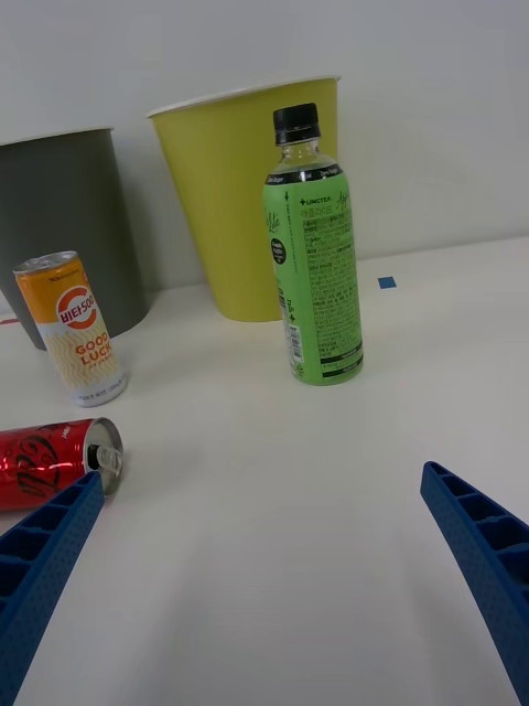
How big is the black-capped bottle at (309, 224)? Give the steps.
Actual size ≈ 20.5 cm
Edges: (293, 106), (332, 384)
Apparent size = √((332 - 293)² + (384 - 106)²) = 281 px
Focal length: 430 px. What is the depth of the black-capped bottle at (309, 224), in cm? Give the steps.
Distance from the camera = focal length · actual size / apparent size = 430 · 20.5 / 281 = 31.4 cm
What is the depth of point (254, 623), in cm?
20.0
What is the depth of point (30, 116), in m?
0.562
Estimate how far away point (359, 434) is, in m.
0.303
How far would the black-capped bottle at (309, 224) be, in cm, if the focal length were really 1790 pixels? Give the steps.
Distance from the camera = focal length · actual size / apparent size = 1790 · 20.5 / 281 = 130.6 cm
